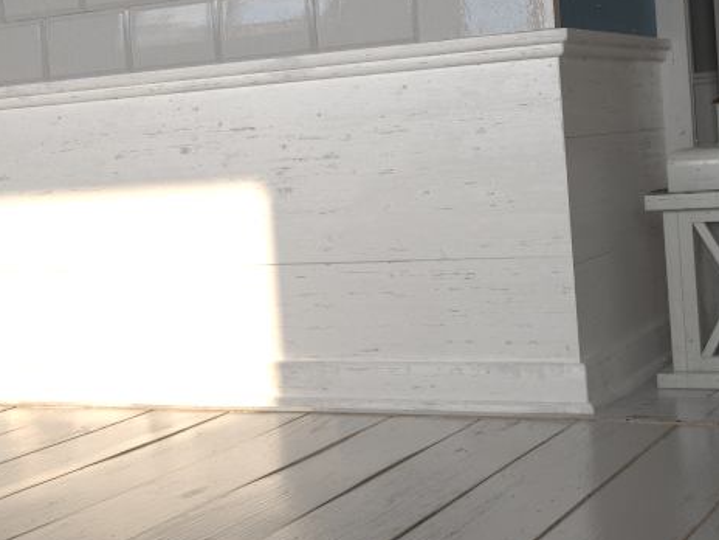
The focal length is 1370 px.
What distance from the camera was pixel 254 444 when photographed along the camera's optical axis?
2119 mm

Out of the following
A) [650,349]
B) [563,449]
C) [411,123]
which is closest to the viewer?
[563,449]

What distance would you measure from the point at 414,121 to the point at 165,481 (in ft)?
2.30

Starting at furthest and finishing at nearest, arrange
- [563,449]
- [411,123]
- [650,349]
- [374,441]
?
[650,349] → [411,123] → [374,441] → [563,449]

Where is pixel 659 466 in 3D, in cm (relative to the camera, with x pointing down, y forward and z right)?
(25, 178, 39)

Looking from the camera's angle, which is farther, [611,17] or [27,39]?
[27,39]

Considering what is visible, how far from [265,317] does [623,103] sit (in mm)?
728

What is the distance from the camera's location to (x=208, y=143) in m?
2.42

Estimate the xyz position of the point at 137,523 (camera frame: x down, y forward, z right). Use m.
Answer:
(0.31, 1.72, -0.27)

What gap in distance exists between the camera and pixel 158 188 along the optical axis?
248 cm

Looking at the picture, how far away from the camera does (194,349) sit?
2.48 metres

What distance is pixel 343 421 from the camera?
2.23m

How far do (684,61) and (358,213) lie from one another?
0.73 metres

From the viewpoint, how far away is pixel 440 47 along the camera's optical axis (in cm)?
216

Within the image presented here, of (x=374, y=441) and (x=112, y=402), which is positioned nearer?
(x=374, y=441)

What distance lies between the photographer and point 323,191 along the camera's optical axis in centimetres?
232

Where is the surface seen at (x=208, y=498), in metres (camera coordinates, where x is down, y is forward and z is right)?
(0.29, 1.81, -0.19)

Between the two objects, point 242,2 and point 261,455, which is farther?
point 242,2

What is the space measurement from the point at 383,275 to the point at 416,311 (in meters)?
0.08

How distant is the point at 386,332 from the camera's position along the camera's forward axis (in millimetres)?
2292

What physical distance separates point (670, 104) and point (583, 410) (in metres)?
0.75

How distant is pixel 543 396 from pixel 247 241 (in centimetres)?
60

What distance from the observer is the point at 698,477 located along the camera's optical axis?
171 centimetres
